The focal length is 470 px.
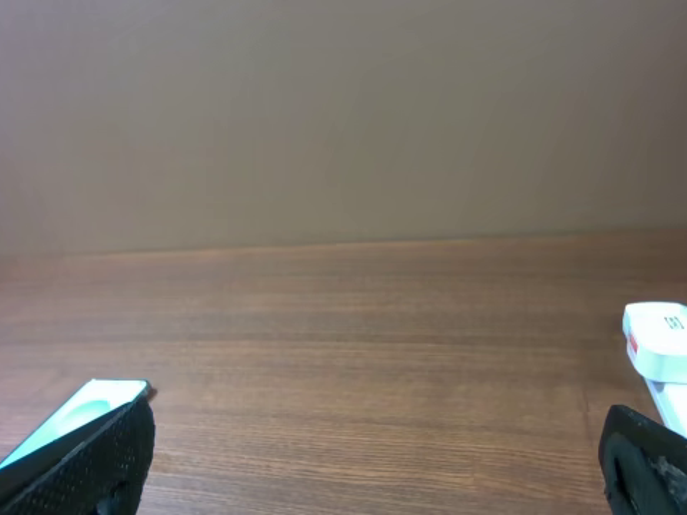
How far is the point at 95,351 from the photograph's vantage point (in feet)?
1.645

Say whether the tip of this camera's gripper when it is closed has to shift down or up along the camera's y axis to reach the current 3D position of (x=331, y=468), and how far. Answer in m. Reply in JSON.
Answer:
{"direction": "down", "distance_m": 0.107}

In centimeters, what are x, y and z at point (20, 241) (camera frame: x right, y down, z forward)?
(-53.1, -2.8, 80.2)

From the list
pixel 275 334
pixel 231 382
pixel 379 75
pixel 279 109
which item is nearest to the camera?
pixel 231 382

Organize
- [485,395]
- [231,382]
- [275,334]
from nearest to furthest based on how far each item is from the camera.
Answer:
[485,395] < [231,382] < [275,334]

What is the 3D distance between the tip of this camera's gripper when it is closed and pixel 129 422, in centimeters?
4.7

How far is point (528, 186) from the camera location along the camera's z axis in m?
0.563

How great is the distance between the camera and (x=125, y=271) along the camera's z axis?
68.7 cm

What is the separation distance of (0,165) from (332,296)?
0.585m

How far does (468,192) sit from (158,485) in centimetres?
45.5

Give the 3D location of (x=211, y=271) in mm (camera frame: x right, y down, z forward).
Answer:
(-176, 18, 638)

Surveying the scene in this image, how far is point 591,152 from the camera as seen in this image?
1.730 ft

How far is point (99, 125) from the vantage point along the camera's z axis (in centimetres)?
66.9

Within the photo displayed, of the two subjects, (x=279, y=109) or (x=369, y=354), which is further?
(x=279, y=109)

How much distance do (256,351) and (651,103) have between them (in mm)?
501

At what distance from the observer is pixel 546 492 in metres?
0.266

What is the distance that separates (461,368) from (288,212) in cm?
36.6

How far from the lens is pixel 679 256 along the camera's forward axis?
0.475 m

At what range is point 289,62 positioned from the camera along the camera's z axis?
56.7 cm

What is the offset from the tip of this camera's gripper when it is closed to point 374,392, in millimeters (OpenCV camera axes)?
(18, 73, 276)

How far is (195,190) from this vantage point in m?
0.681

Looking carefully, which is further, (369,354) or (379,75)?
(379,75)

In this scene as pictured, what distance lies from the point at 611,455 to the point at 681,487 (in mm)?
20

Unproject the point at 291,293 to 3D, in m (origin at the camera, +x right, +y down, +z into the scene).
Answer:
(-0.059, 0.042, 0.545)

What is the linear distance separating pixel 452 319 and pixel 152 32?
50.5 cm

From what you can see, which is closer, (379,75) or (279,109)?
(379,75)

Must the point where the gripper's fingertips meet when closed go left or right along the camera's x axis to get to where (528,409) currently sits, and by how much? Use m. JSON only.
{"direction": "right", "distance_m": 0.127}
